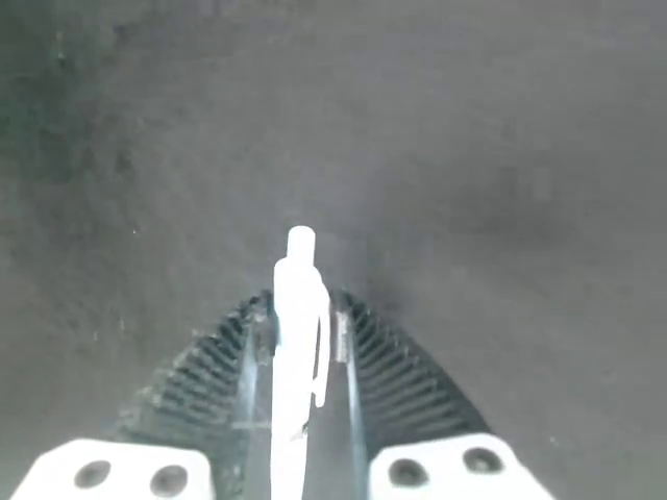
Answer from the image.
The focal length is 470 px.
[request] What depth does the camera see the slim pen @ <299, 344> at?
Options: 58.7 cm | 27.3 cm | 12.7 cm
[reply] 12.7 cm
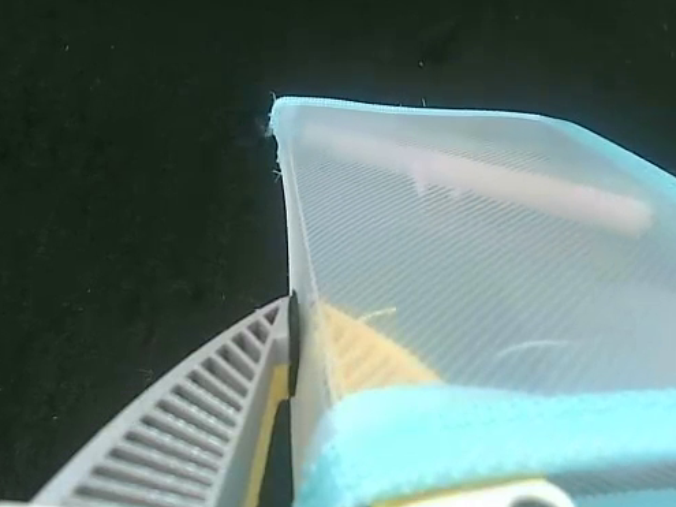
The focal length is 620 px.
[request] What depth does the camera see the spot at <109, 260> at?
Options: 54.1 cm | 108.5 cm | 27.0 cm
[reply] 27.0 cm
